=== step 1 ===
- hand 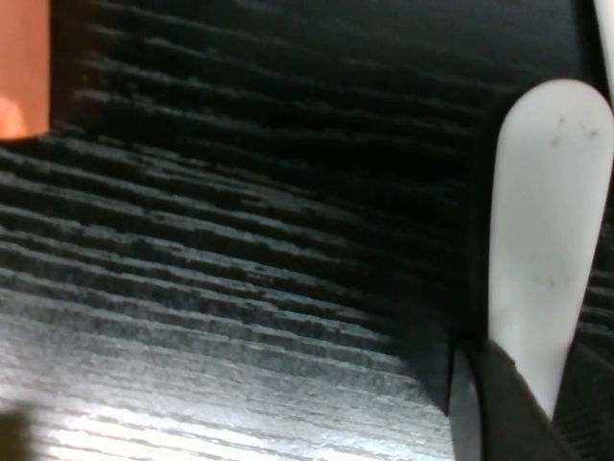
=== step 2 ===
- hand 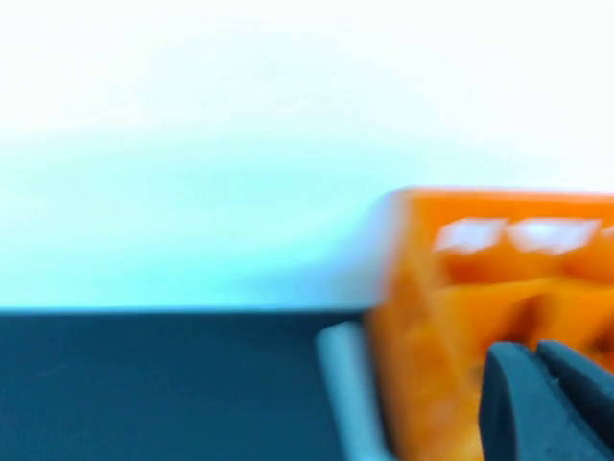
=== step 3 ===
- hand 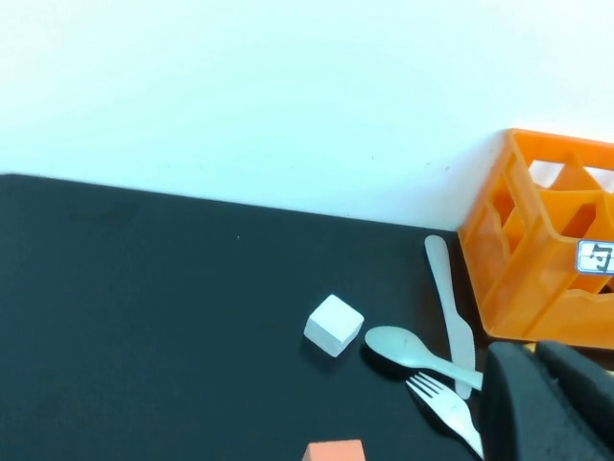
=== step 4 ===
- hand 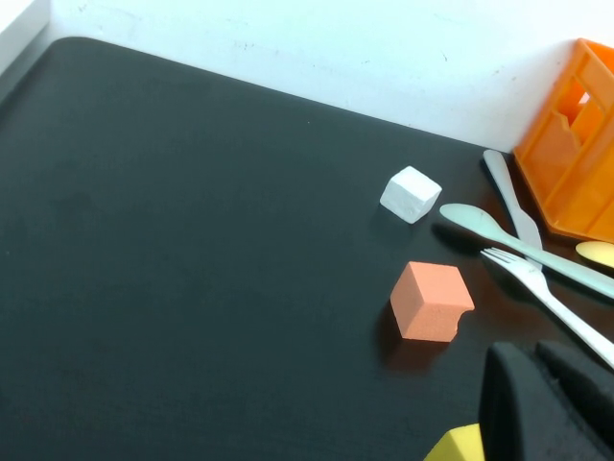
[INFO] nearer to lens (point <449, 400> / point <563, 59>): Point <449, 400>
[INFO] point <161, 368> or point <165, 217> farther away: Point <165, 217>
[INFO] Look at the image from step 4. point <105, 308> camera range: 0.333m
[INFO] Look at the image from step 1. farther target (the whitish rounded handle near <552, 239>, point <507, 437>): The whitish rounded handle near <552, 239>
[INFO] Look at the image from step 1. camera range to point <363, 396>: 0.128m
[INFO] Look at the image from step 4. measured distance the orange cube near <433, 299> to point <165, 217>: 0.190m
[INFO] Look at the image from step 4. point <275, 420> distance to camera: 0.309m
